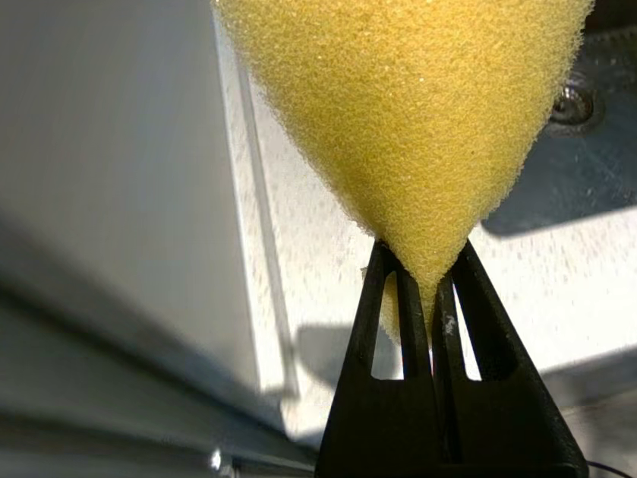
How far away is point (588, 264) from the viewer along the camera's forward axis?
33.5 centimetres

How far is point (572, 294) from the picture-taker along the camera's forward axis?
0.328 metres

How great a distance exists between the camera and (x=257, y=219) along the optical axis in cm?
34.7

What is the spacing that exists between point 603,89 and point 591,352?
54.4 centimetres

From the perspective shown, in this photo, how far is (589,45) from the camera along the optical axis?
0.743m

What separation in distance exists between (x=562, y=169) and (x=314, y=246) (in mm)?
434

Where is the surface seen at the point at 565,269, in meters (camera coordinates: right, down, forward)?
(0.178, 0.022, 0.337)

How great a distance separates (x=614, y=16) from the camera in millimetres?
705

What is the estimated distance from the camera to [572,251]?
0.341 metres

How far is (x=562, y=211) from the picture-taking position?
0.598 meters

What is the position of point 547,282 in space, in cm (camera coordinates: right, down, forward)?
(16.3, 3.1, 33.4)

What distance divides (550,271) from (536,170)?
360mm

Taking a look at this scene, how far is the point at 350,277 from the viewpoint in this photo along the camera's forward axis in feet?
1.183

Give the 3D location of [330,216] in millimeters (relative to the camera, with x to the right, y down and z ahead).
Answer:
(11, -17, 385)

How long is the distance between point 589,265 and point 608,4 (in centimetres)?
56.3

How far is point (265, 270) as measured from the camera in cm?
33.2
